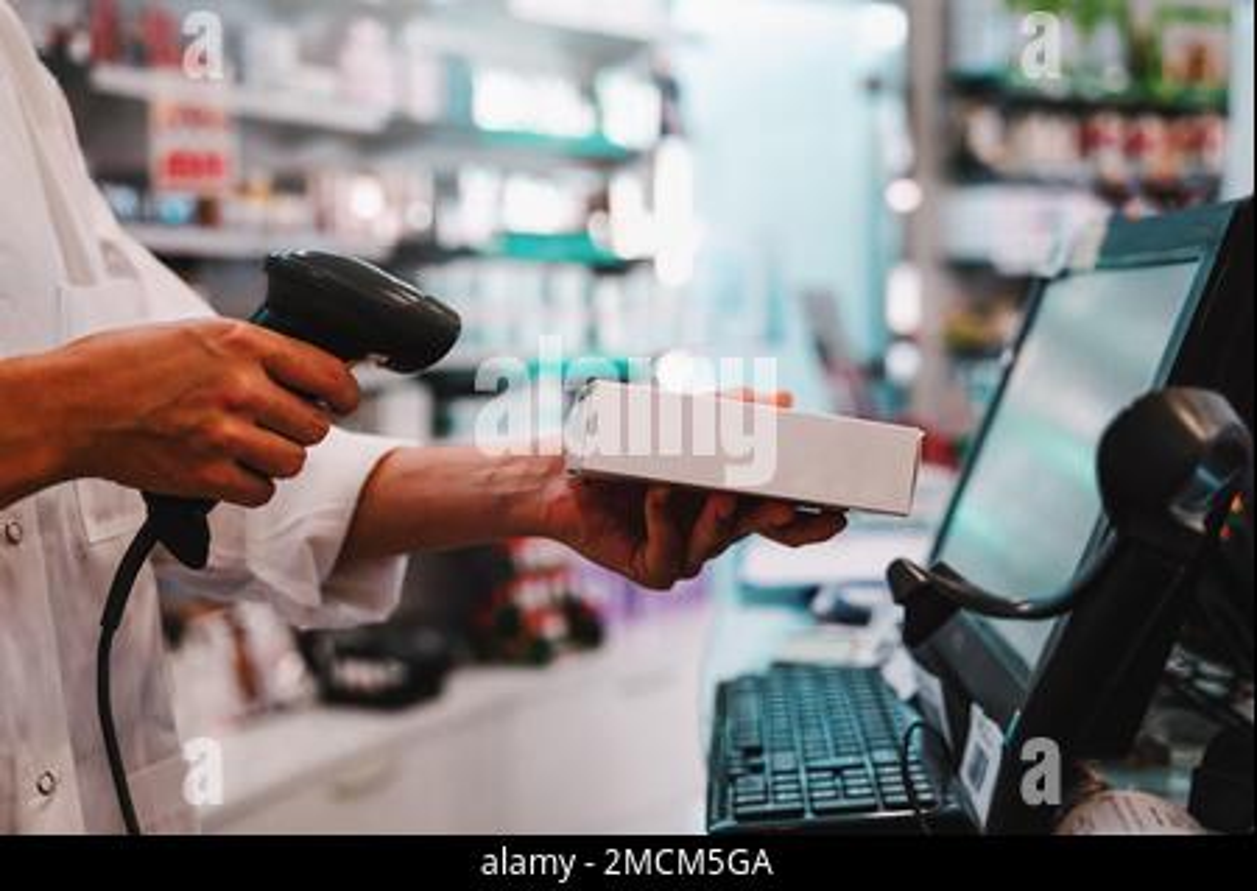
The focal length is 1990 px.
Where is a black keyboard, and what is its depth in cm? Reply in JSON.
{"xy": [814, 752], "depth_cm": 124.8}
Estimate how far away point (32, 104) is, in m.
1.291
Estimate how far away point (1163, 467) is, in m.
0.951
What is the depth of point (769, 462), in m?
1.041
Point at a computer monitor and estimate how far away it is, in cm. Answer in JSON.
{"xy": [1062, 434], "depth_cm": 131.5}
